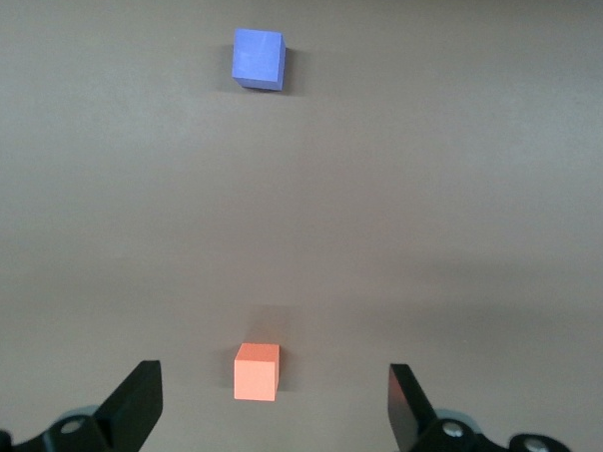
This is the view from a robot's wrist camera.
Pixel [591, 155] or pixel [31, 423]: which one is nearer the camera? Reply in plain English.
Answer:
From the camera's viewpoint, the closer of pixel [591, 155] and pixel [31, 423] is pixel [591, 155].
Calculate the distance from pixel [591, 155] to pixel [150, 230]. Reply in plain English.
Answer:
The distance separating pixel [591, 155] and pixel [150, 230] is roughly 26.1 inches.
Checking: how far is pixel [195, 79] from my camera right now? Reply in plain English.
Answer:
From the lens, pixel [195, 79] is about 22.0 inches away.
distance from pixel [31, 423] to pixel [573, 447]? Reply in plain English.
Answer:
In the real scene, pixel [31, 423] and pixel [573, 447] are separated by 35.8 inches, point to point.
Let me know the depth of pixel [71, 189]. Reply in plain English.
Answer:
The z-distance from the camera to pixel [71, 189] is 23.2 inches.
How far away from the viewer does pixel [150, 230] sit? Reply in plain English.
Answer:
Looking through the camera, pixel [150, 230] is about 23.4 inches away.
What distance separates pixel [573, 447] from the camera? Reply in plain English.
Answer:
From the viewpoint of this photo, pixel [573, 447] is 24.4 inches away.
